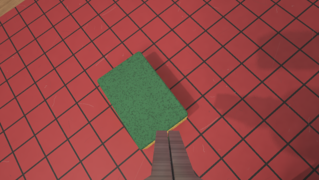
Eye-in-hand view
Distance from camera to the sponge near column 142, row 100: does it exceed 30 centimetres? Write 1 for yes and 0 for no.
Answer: 0
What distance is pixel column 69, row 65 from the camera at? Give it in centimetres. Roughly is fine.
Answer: 25 centimetres.
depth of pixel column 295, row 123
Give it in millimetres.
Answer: 196 millimetres.
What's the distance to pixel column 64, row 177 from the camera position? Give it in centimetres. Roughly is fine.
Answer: 21 centimetres.
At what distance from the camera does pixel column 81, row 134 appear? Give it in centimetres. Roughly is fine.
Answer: 22 centimetres.
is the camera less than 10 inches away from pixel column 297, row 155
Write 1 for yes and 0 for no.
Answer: 1
